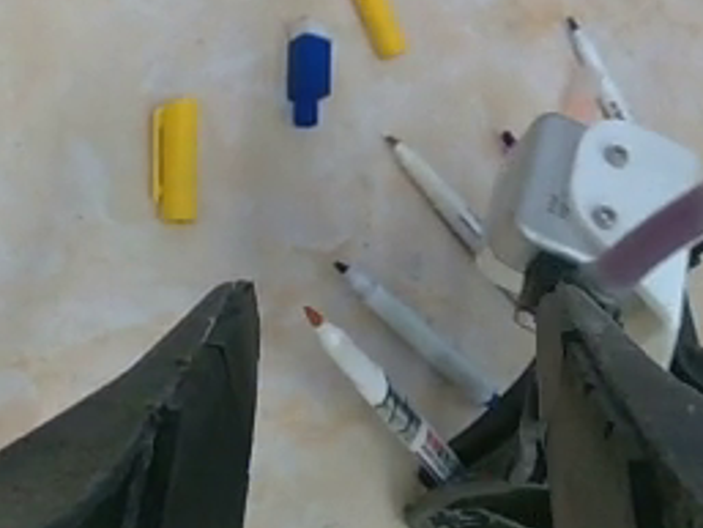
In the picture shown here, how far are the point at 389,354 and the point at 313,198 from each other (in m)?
0.064

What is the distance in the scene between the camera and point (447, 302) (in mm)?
421

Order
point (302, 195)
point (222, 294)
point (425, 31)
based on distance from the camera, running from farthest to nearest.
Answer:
1. point (425, 31)
2. point (302, 195)
3. point (222, 294)

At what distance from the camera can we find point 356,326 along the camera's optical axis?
1.284ft

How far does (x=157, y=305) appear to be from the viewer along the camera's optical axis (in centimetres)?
34.5

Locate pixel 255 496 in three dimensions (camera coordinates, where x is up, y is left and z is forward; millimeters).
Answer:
(-74, 31, 353)

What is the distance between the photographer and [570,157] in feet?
0.841

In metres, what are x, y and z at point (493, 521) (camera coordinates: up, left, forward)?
(-0.084, -0.047, 0.358)

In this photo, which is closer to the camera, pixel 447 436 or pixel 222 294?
pixel 222 294

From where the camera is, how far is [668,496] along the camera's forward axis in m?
0.080

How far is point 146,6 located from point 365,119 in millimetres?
96

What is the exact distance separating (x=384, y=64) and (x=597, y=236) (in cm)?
19.9

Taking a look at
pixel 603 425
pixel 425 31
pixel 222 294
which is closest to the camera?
pixel 603 425

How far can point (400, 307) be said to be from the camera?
39.5 centimetres

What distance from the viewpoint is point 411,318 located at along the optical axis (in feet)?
1.301

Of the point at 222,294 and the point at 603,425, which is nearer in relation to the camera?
the point at 603,425

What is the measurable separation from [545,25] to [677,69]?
0.102 m

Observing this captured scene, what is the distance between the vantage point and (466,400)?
1.367 ft

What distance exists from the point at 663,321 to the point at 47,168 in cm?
19.1

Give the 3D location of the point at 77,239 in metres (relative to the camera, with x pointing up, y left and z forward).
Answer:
(0.008, 0.084, 0.332)

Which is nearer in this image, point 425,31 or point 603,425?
point 603,425

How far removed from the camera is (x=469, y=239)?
0.428m

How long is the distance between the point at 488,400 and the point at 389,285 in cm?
5.9
